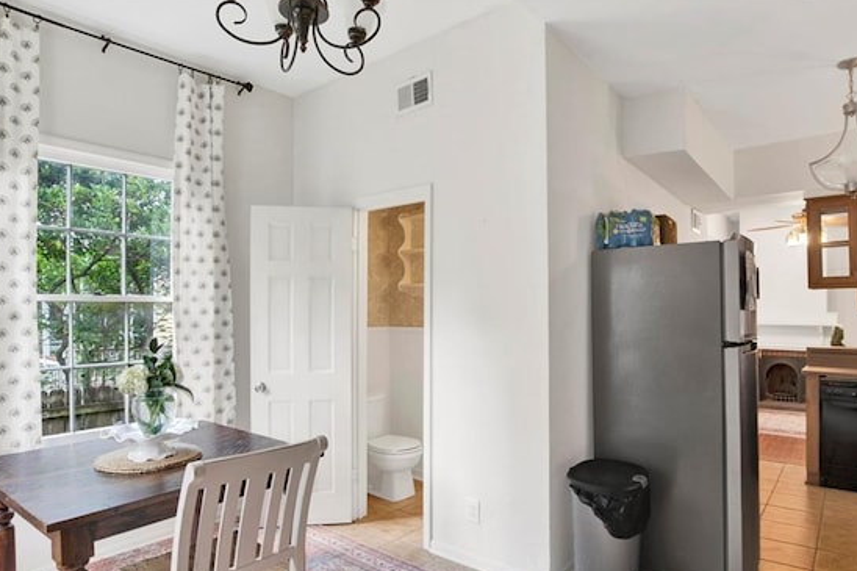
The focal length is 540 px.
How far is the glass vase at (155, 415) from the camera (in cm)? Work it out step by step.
Endpoints: (152, 390), (152, 436)
Real size ~ 18.1 cm
Size in the image = 436 - 390 = 46 px
Distance from the camera = focal length * real size / size in the image = 540 * 18.1 / 46 = 212.5 cm
